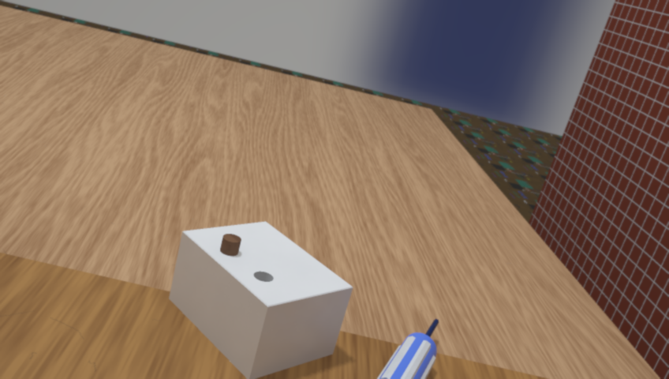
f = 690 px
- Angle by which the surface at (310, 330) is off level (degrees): 90
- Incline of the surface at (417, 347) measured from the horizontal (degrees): 8
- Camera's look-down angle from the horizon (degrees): 19
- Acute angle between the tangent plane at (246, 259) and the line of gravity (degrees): 90
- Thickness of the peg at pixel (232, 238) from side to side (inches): 0.4
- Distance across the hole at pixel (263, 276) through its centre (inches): 0.4
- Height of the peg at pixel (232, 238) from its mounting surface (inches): 0.3
